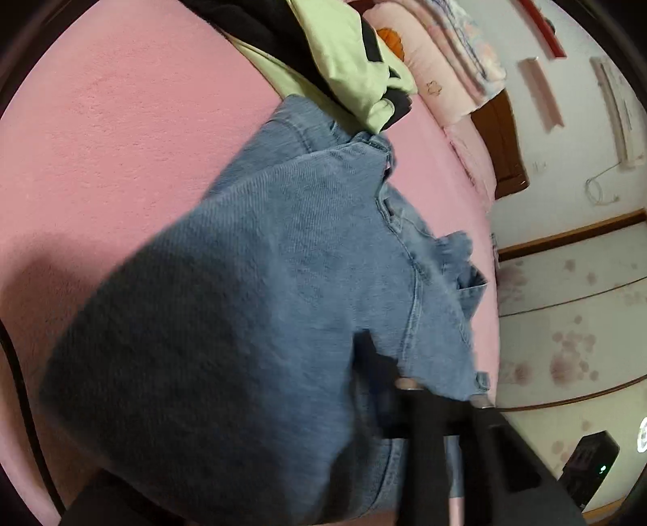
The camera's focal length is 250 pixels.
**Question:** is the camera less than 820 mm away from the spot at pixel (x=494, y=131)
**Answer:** nope

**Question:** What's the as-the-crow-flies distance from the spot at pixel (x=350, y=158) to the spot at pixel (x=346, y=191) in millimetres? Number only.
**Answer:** 24

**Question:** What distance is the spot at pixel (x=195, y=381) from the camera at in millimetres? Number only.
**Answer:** 61

